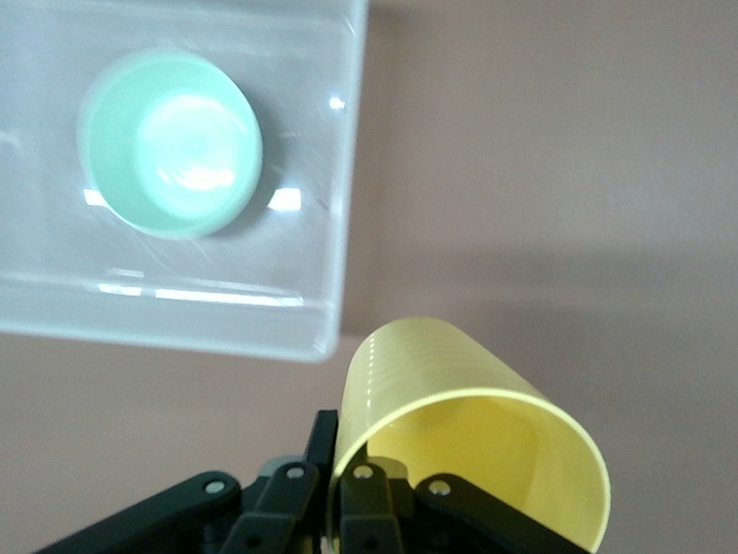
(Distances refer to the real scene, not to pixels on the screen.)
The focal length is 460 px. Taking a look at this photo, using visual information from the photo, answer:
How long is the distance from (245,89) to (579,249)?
28.0 cm

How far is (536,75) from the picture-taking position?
13.42 inches

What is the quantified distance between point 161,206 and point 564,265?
0.32m

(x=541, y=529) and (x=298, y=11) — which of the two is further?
(x=298, y=11)

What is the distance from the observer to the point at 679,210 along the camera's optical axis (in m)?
0.35

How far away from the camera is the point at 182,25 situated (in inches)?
13.33

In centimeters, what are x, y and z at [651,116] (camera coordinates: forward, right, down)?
(34.3, 21.2, -12.0)

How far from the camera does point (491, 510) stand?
0.10 metres

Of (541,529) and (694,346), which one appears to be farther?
(694,346)

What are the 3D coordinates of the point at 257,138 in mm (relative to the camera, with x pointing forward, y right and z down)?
(329, -79, -98)

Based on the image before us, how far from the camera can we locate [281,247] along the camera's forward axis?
0.36m

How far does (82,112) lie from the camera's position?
347 millimetres

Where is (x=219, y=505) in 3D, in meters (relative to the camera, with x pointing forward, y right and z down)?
(0.105, -0.034, 0.053)

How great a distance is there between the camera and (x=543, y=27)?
33.7cm

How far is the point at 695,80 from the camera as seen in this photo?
0.34m

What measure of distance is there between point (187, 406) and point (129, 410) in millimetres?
48

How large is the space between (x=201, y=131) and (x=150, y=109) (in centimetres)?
4.2

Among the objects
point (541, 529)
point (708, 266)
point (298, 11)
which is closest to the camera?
point (541, 529)

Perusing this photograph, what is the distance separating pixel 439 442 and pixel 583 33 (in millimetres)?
314

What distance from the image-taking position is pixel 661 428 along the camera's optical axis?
0.37 m

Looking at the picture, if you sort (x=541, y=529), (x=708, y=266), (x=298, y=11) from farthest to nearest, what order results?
(x=708, y=266) → (x=298, y=11) → (x=541, y=529)

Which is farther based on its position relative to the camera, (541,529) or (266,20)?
(266,20)

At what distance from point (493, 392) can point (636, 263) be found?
0.989 feet
